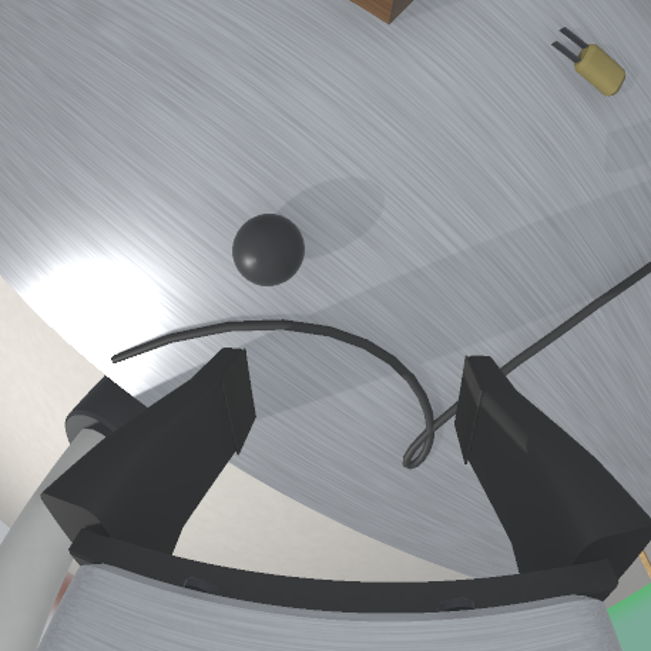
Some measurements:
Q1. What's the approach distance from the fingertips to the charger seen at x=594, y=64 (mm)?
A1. 108 mm

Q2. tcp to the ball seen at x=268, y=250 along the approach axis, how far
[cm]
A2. 8.5 cm

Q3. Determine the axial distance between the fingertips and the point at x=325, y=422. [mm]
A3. 129 mm

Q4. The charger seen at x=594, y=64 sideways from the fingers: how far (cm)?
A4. right by 13.0 cm

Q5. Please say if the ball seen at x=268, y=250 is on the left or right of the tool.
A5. left

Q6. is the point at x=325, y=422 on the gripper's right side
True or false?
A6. false

